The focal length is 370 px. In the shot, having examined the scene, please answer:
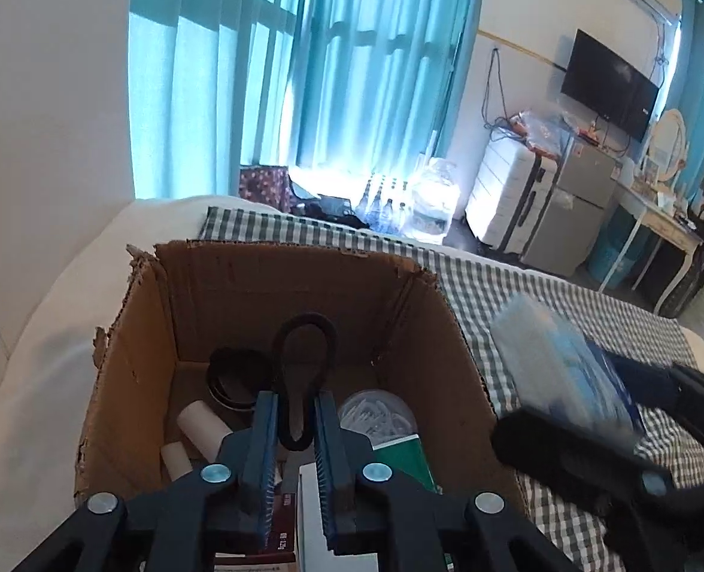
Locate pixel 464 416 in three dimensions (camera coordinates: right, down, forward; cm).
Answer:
(7.3, 8.0, 21.5)

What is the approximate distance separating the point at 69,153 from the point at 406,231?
4.810 feet

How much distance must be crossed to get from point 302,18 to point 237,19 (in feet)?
3.06

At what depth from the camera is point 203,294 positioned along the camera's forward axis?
245 millimetres

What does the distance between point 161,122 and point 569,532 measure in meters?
0.90

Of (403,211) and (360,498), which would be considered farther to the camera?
(403,211)

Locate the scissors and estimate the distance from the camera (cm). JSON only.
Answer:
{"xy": [302, 371], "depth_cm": 30.5}

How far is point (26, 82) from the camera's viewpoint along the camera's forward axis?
184 mm

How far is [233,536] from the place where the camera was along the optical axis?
0.06 metres

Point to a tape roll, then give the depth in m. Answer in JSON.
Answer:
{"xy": [233, 378], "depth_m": 0.268}

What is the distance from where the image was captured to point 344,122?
74.29 inches

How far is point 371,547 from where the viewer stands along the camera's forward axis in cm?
6.6

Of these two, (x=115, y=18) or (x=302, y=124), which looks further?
(x=302, y=124)

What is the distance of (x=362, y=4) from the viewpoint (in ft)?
4.87

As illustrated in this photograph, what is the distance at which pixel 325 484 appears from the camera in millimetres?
75

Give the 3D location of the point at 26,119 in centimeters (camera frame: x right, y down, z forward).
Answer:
(-27.6, -15.7, 20.1)

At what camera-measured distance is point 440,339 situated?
0.25 metres

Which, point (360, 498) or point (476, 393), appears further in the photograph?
point (476, 393)

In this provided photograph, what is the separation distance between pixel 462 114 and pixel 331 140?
0.75m
